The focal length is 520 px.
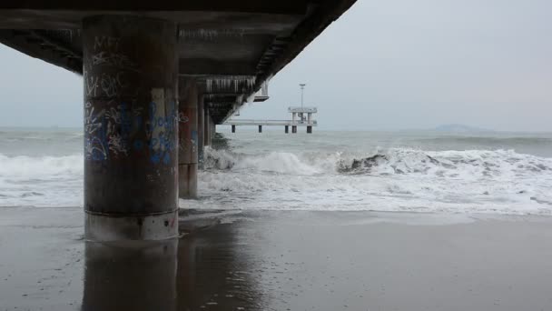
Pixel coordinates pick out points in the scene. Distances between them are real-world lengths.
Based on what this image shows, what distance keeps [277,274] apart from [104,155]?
2965mm

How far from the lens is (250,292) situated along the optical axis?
5.02 meters

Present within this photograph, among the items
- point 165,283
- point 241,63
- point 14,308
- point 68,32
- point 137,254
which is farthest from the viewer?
point 241,63

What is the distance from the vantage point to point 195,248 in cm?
700

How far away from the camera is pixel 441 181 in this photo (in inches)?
779

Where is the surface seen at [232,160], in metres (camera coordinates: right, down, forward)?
(-2.44, 0.28, 29.67)

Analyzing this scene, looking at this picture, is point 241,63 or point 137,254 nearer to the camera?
point 137,254

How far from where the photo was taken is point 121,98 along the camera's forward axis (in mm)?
6961

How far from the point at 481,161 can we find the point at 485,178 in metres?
6.27

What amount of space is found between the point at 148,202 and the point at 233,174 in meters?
13.7

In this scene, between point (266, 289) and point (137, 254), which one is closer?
point (266, 289)

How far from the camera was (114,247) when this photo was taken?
6.76m

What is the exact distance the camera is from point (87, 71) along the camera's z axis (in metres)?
7.14

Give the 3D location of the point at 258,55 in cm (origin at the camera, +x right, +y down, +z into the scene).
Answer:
(-41, -233, 1227)

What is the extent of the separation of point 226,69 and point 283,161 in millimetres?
16543

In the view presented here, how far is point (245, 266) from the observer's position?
238 inches

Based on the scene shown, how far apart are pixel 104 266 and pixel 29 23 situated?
3788mm

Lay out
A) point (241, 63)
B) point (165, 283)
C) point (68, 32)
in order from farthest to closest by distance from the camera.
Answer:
point (241, 63), point (68, 32), point (165, 283)

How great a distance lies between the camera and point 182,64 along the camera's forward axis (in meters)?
13.3

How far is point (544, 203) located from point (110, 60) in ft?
35.7

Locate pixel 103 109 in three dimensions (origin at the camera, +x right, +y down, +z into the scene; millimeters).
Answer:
(-2304, -614, 7012)

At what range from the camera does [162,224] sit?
7.35 metres

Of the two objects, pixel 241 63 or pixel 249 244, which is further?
pixel 241 63
